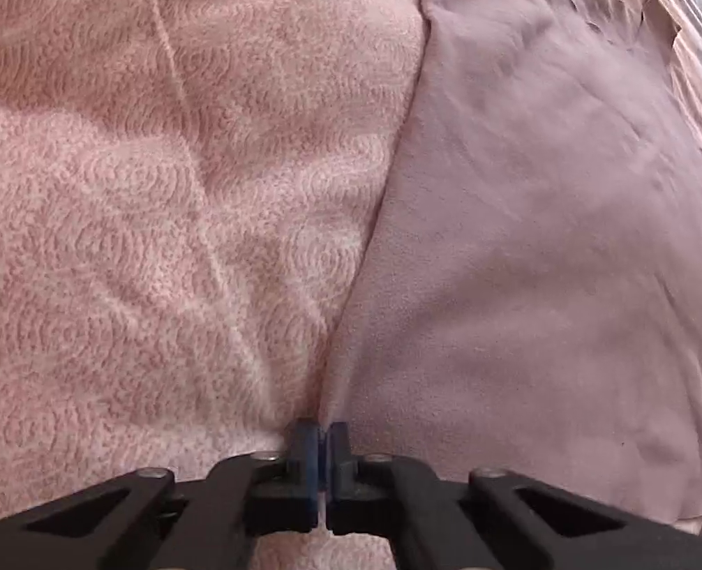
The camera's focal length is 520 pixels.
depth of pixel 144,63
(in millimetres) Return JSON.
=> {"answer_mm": 153}
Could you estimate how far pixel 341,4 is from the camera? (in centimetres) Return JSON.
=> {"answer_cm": 19.9}
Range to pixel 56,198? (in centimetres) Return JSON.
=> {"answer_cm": 12.7}
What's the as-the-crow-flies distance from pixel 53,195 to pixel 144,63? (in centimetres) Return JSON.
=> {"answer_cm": 5.8}
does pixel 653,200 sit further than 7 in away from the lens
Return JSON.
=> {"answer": true}
